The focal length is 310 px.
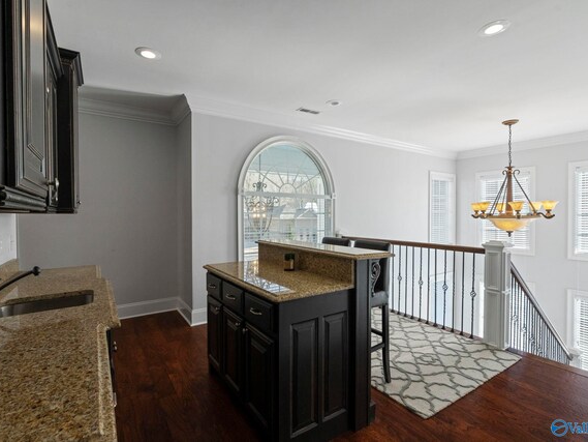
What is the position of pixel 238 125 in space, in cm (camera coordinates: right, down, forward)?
(-76, -129, 422)

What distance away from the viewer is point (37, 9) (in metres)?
1.03

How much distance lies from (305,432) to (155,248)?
10.6 feet

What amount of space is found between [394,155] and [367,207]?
129cm

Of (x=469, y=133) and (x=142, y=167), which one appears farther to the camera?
(x=469, y=133)

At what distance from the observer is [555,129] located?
18.0ft

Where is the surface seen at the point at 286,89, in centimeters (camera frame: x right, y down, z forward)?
(-9, -154, 366)

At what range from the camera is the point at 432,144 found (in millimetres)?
6535

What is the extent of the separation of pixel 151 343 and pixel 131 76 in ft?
9.26

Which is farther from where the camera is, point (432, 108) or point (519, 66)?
point (432, 108)

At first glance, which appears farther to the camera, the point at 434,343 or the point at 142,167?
the point at 142,167

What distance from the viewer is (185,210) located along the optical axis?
4099mm

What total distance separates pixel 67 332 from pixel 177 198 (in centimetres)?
335

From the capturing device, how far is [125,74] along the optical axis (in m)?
3.15

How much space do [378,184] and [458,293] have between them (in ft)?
10.5

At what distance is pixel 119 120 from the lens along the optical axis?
3.97 metres

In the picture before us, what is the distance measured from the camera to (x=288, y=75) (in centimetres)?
327

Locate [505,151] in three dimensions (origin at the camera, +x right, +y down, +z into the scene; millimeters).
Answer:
(4344, -1423, 6573)

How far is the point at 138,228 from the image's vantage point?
13.5ft

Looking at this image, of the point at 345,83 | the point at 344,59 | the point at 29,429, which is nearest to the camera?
the point at 29,429

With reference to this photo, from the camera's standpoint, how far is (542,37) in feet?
8.56

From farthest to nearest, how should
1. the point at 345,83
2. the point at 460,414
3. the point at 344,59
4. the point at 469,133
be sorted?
the point at 469,133 > the point at 345,83 > the point at 344,59 > the point at 460,414

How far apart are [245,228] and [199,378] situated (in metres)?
2.10
